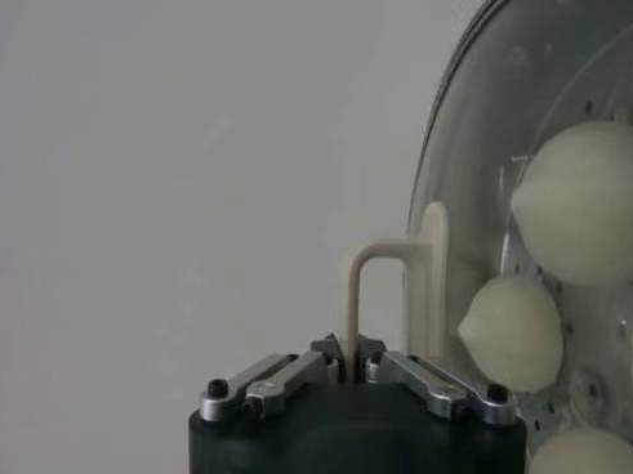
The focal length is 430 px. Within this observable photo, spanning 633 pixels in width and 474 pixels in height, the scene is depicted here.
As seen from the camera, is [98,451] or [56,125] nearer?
[56,125]

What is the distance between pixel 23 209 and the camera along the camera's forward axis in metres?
0.500

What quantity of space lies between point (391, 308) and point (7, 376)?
47.7cm

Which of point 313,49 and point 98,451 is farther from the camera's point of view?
point 98,451

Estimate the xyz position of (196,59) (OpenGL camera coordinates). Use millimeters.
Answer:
(-131, 194, -468)

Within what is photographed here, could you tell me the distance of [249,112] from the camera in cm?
47.6

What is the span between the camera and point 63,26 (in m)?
0.467

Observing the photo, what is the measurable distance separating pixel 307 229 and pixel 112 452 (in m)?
0.363

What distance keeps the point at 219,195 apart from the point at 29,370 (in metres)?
0.321

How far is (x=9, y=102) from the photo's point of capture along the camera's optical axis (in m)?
0.480

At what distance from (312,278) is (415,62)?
10.87 inches

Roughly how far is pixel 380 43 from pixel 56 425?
599mm

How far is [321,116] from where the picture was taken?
0.479 metres

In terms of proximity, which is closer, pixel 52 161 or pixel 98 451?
pixel 52 161

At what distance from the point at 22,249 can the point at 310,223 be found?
34.2 cm

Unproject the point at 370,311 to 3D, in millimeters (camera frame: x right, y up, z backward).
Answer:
(67, -91, -519)

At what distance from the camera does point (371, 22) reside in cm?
47.1

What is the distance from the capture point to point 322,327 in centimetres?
51.2

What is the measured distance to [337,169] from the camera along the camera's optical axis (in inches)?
19.32

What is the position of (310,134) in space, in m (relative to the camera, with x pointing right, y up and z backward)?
(-0.007, 0.116, -0.483)

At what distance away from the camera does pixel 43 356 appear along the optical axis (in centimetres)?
52.1
